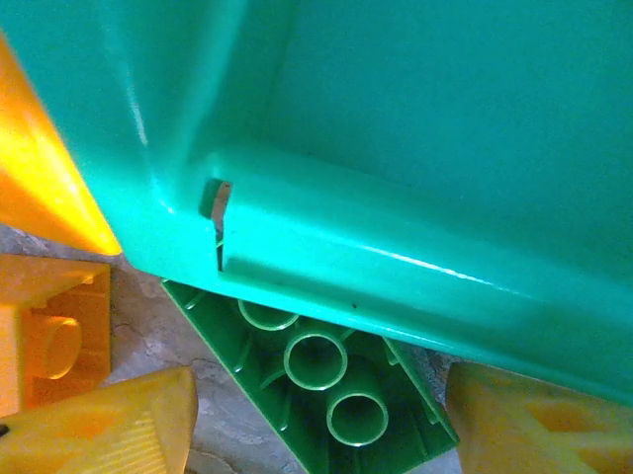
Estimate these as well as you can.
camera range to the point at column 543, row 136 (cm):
8.9
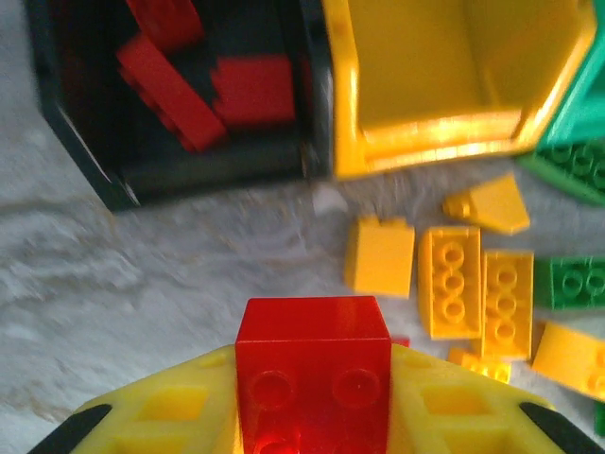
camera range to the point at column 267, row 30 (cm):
22.9
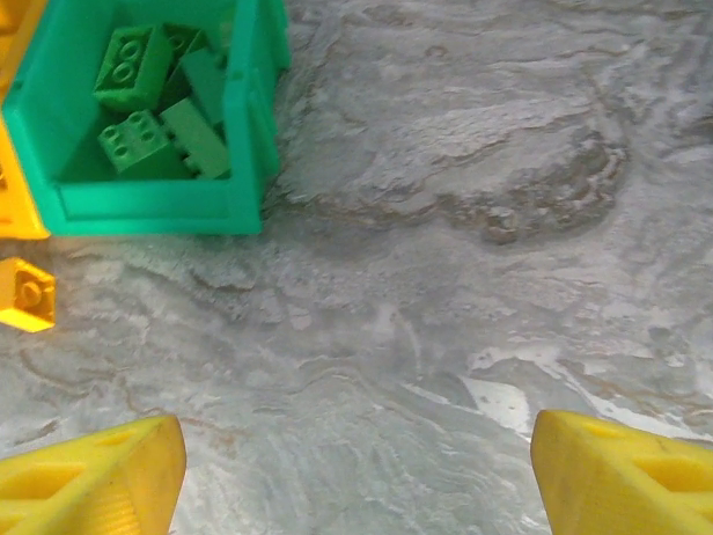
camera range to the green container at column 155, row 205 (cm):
23.6
